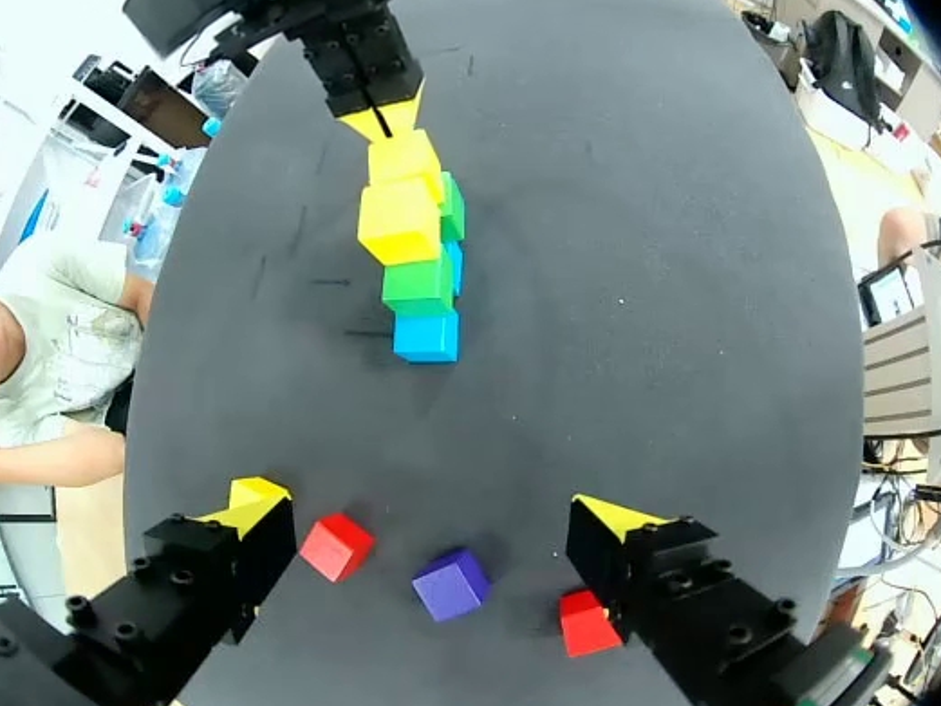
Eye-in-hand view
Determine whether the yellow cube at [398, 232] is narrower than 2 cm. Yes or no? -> no
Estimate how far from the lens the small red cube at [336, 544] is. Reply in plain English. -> Looks like 20.2 cm.
